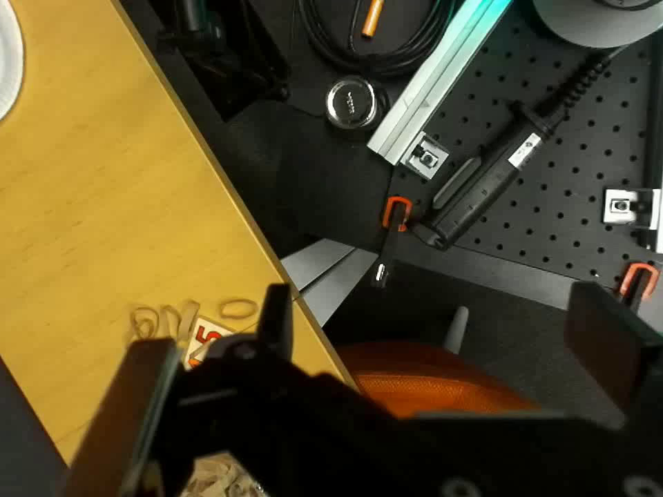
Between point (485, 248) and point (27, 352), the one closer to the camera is point (485, 248).
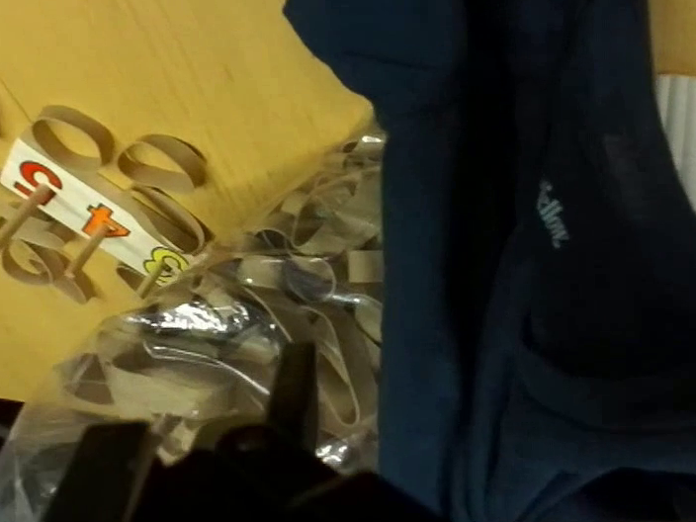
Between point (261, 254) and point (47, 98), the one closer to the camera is point (261, 254).
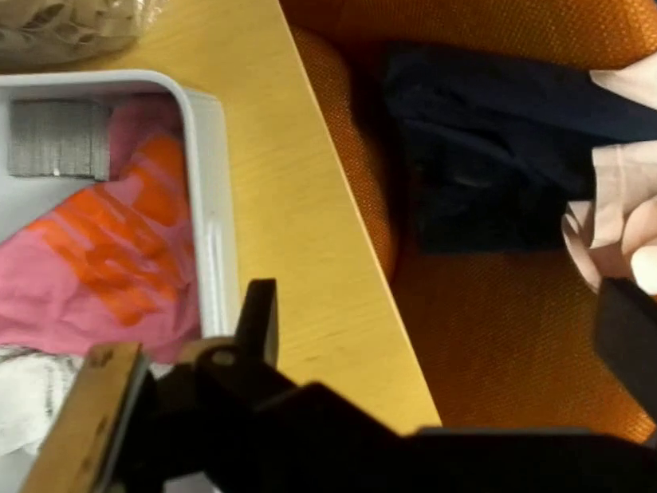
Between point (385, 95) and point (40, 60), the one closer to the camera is point (40, 60).
